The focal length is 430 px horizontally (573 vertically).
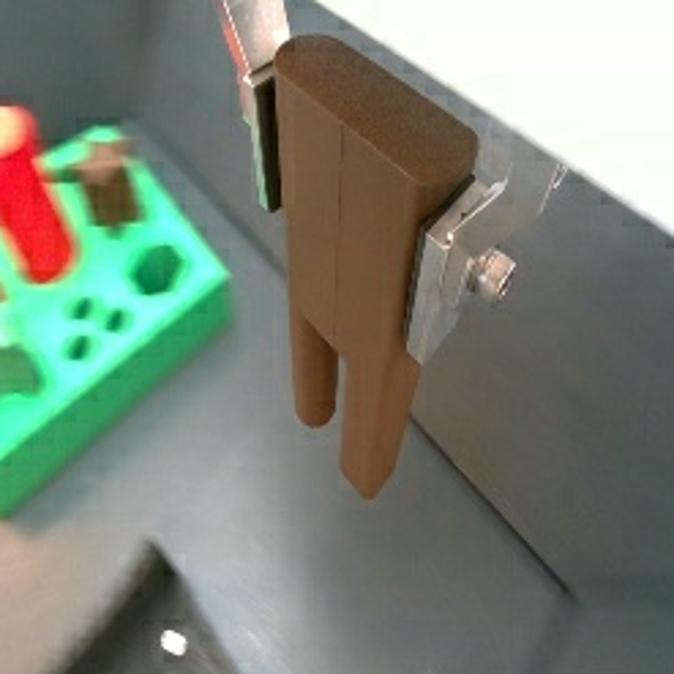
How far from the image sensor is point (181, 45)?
0.513 m

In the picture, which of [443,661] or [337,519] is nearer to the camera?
[443,661]

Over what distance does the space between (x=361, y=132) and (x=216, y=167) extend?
0.420m

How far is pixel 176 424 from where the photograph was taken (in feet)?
1.230

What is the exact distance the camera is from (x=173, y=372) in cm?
39.8

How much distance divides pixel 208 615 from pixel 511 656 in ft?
0.734

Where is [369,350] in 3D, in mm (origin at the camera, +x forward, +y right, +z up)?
(154, 12, -4)

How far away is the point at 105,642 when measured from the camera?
267mm

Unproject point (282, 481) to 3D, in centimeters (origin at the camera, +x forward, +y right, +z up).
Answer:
(35.9, -4.6, -9.2)

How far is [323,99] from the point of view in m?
0.120

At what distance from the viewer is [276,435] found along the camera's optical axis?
0.377m

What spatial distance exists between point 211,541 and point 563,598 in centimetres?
27.7

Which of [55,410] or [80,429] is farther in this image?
[80,429]

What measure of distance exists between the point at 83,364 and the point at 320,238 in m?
0.281

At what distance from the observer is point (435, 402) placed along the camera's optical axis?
374 mm

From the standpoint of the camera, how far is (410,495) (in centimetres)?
36.1

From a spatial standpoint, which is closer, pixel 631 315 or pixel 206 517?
pixel 631 315
